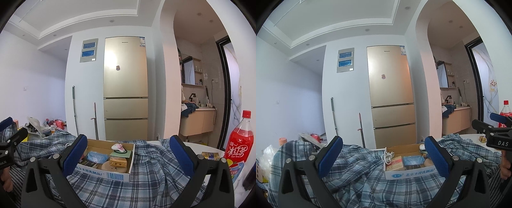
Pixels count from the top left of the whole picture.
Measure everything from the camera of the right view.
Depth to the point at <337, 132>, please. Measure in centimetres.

157.5 centimetres.

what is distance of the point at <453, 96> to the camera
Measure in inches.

69.0 inches.

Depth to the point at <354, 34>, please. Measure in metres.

1.519 metres.

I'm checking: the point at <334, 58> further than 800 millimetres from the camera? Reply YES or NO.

YES.

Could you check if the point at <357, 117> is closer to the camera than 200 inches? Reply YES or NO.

YES.

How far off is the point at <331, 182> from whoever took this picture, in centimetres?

19.3 centimetres.

